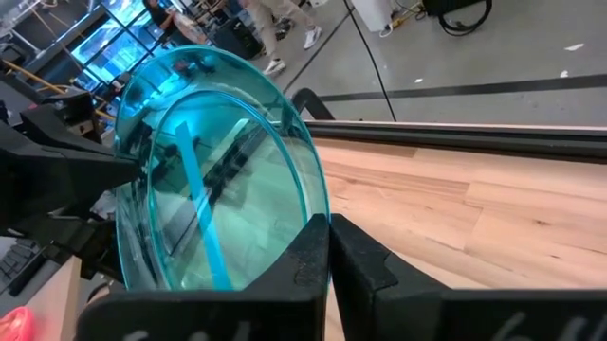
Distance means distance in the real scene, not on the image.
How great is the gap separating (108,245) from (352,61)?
2435 millimetres

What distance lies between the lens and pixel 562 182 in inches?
10.05

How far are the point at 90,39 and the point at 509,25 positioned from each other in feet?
15.542

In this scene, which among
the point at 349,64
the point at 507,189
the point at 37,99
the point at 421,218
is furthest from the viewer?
the point at 349,64

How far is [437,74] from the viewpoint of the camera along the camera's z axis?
1803 mm

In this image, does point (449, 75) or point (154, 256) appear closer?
point (154, 256)

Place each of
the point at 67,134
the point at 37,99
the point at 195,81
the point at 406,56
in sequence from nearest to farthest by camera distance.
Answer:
1. the point at 195,81
2. the point at 67,134
3. the point at 37,99
4. the point at 406,56

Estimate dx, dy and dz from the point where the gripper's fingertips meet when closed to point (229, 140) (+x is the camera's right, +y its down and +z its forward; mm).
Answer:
(-48, -35, 50)

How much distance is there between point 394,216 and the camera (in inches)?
13.13

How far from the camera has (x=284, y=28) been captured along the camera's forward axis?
4305 millimetres

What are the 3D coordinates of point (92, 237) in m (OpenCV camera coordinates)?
(-0.335, 0.105, 0.488)

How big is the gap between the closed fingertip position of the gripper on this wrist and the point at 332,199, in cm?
30.2

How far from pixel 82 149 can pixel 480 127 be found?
1.153ft

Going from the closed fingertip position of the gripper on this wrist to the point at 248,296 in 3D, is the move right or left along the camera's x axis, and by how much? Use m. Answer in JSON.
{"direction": "left", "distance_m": 0.017}

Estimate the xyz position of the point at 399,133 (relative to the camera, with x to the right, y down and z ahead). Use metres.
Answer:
(0.125, -0.049, 0.392)

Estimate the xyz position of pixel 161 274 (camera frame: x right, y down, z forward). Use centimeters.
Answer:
(-7.7, 5.7, 16.9)

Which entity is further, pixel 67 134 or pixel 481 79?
pixel 481 79

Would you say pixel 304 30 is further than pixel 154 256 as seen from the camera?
Yes

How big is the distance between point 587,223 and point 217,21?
16.944ft

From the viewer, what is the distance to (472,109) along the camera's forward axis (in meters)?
1.476

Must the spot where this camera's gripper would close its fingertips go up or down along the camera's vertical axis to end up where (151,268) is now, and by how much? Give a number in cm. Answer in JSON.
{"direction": "down", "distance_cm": 3.6}

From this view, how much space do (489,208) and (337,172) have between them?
203mm

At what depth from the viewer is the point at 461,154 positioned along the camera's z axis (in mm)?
332

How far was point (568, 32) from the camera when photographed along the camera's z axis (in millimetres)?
1429

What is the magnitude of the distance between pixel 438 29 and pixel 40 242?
2375mm

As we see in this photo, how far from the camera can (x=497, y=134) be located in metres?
0.304

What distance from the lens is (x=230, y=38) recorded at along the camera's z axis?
4.220m
